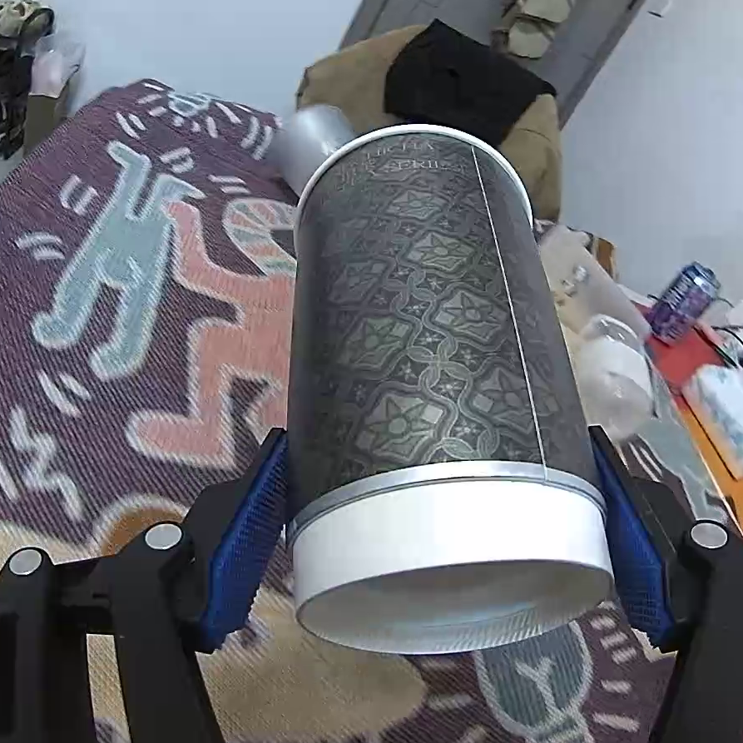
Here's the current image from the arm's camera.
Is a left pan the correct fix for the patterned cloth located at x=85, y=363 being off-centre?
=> yes
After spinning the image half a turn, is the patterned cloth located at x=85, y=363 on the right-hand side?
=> yes
